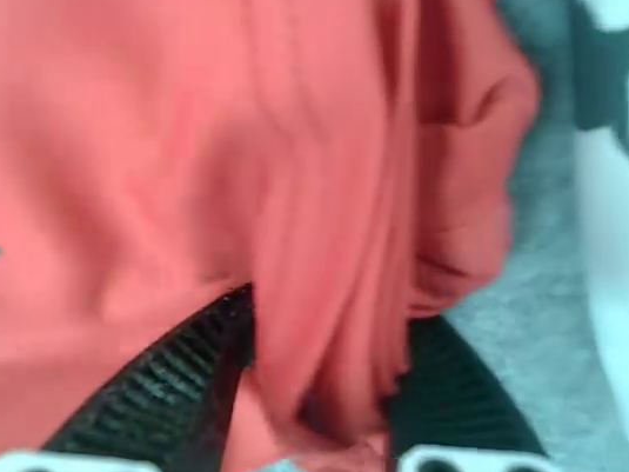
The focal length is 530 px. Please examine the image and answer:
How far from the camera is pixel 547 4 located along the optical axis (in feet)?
0.284

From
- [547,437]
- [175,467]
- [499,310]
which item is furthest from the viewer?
[547,437]

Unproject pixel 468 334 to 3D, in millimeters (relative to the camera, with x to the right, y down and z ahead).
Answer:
(36, 23, 125)

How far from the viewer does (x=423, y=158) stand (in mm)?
98

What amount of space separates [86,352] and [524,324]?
0.334 ft

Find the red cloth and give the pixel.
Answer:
(167, 127)

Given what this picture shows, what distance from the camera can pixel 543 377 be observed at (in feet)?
0.436

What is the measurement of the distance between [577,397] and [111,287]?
0.117m

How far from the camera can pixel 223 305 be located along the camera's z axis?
0.387 feet

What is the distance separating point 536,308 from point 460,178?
42 millimetres

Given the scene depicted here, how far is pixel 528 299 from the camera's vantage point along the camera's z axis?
0.392 ft

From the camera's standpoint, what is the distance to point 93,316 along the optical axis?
0.122 m

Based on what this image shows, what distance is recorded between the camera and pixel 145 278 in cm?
11.9

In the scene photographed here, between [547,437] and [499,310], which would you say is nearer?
[499,310]

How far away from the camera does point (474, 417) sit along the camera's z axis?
9.1 cm

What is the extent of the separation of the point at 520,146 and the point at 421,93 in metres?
0.021

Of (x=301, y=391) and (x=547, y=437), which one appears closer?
(x=301, y=391)

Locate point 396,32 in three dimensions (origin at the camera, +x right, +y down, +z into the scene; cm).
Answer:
(1.3, -3.2, 8.5)
